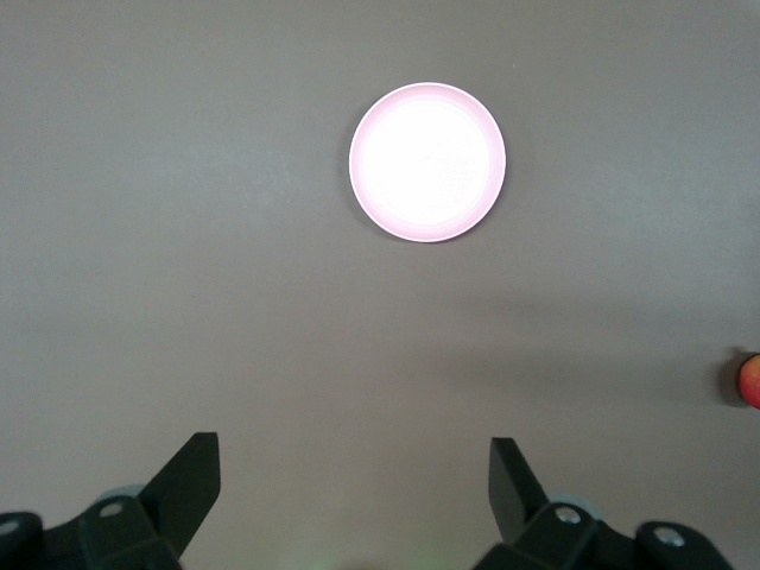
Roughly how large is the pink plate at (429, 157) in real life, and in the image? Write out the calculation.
Actual size ≈ 19.9 cm
Edges: (427, 83), (427, 241)
Size in the image = 241 - 83 = 158 px
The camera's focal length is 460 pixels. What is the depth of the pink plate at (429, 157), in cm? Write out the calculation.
Depth = focal length · actual size / size in the image = 460 · 19.9 / 158 = 57.9 cm
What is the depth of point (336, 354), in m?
0.647
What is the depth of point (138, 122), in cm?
61.7
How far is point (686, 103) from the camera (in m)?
0.588
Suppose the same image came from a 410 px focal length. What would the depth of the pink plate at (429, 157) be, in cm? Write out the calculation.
Depth = focal length · actual size / size in the image = 410 · 19.9 / 158 = 51.6 cm
